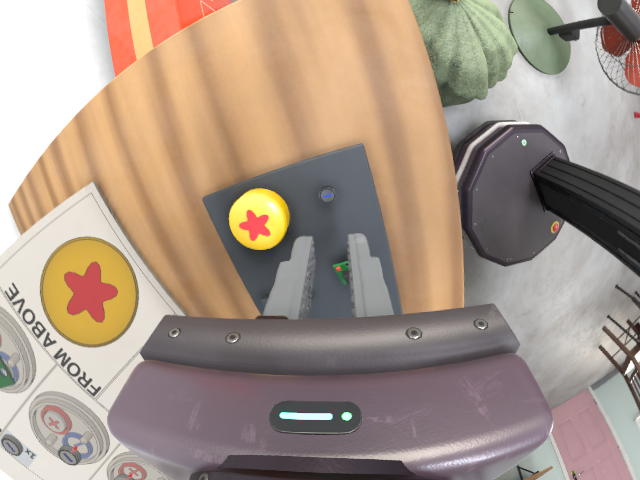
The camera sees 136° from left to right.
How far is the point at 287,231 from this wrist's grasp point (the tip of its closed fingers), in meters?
0.054

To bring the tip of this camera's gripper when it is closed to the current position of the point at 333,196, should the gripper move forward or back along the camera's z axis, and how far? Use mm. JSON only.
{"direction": "forward", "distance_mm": 23}

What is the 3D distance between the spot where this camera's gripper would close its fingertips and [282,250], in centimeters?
6.2

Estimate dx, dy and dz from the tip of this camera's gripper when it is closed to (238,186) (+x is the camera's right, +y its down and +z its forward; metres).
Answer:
(-0.067, -0.045, 0.028)

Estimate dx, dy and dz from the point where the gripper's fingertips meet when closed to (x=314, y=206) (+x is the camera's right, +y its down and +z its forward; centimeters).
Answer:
(-1.1, -3.0, 3.2)

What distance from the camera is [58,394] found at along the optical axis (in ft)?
0.437

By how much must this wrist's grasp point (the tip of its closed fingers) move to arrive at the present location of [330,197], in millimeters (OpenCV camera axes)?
(0, -35, 23)

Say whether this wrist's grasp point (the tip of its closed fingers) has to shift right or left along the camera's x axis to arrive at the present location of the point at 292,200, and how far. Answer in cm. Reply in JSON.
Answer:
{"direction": "left", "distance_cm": 2.7}

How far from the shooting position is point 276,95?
166 millimetres

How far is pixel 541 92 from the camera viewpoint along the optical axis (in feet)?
2.451

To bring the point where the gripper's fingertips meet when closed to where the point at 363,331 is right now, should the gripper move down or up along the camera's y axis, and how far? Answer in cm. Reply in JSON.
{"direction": "down", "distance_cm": 1.9}

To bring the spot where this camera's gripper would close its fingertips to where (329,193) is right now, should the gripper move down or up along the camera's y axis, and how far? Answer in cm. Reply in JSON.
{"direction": "up", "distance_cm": 3.8}

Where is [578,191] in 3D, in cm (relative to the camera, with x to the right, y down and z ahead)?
(68.7, -12.9, 47.4)

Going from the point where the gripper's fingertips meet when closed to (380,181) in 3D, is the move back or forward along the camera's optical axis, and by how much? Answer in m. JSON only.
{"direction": "forward", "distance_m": 0.026}

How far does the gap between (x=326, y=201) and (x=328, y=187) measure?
1.0 cm

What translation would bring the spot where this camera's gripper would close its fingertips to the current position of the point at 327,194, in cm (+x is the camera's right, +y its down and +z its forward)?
(-0.2, -3.7, 2.2)

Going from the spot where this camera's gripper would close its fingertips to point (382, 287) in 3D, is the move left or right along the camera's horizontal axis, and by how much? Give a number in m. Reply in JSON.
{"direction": "right", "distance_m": 0.019}

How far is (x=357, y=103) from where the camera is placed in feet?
0.545
